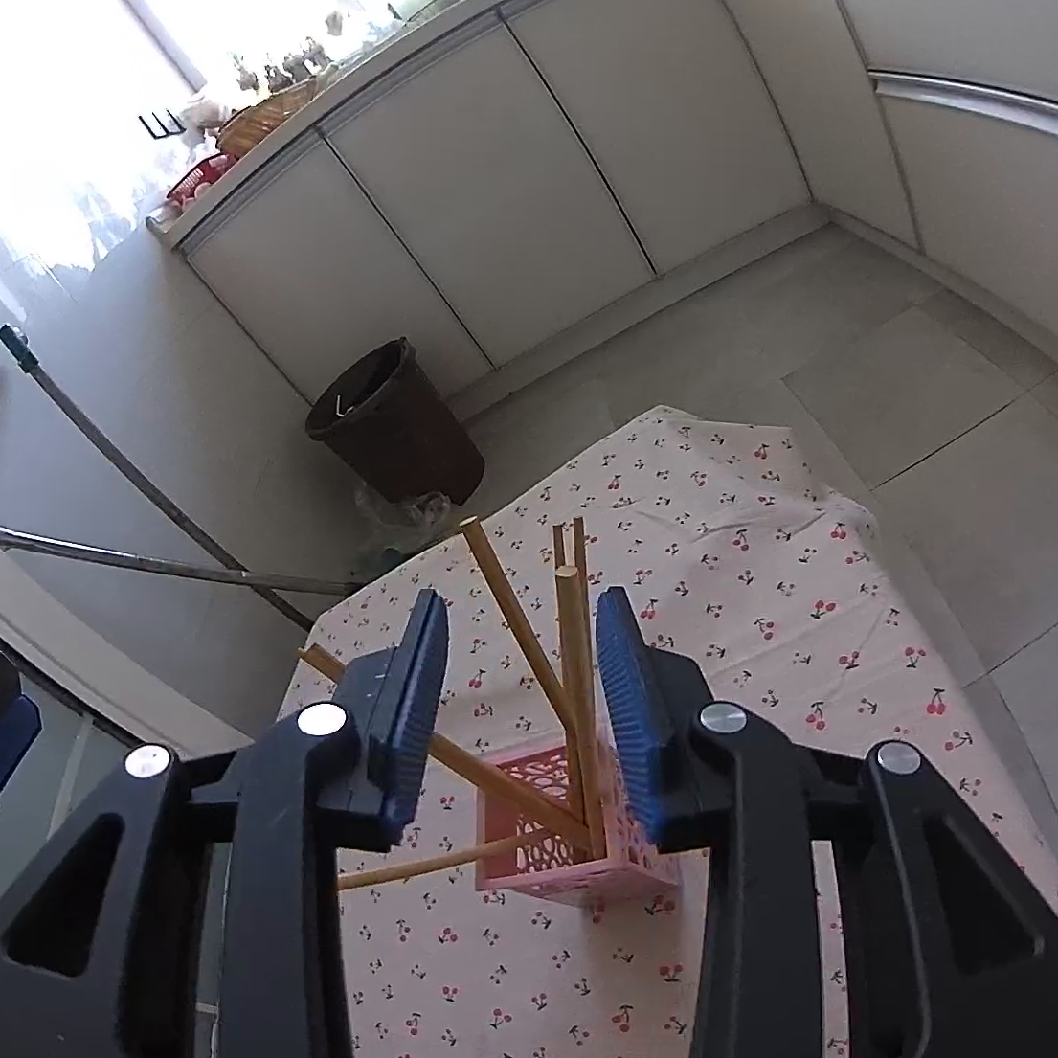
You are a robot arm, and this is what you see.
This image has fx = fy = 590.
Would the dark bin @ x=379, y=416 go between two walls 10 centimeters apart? No
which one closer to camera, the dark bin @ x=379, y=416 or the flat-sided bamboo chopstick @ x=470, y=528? The flat-sided bamboo chopstick
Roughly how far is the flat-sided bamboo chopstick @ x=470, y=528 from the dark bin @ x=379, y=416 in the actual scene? Approximately 79.9 centimeters
